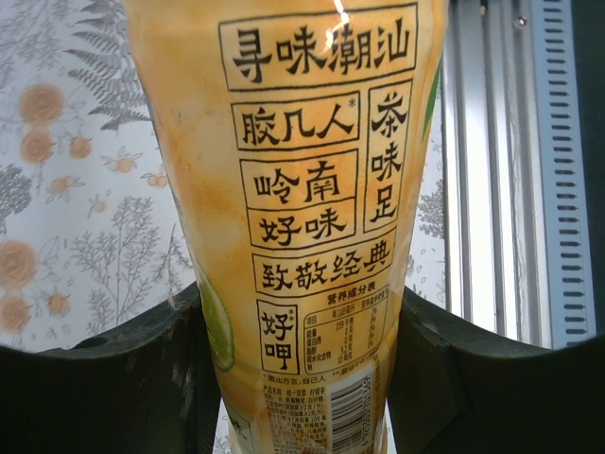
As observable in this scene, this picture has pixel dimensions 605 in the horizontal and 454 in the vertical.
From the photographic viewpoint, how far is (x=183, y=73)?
54mm

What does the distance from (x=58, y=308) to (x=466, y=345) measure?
0.343 meters

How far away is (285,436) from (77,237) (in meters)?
0.303

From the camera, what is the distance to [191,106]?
0.056 m

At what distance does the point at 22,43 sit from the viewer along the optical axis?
1.130 feet

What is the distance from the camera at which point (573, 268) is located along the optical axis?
0.330m

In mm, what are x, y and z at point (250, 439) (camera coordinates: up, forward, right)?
(-58, 101, -13)

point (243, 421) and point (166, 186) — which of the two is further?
point (166, 186)

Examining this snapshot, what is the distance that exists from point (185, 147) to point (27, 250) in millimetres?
340

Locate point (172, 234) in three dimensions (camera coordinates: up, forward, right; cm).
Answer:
(-0.6, 32.5, -11.1)

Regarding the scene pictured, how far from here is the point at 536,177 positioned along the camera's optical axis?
1.115 feet

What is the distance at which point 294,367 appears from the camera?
0.078 metres

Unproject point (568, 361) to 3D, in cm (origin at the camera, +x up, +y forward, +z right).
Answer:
(-1.6, 4.3, 3.2)

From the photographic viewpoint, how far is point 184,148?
0.202 feet

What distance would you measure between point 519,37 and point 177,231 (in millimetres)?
375

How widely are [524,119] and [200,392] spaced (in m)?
0.375

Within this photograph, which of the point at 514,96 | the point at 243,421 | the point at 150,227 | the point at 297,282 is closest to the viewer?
the point at 297,282

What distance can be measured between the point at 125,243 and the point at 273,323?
29.0cm

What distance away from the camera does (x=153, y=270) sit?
0.320 meters

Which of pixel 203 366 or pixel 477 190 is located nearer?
pixel 203 366

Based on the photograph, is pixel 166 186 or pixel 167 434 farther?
pixel 166 186

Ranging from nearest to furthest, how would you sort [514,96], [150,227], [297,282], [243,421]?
1. [297,282]
2. [243,421]
3. [150,227]
4. [514,96]

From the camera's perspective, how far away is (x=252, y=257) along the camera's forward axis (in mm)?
67
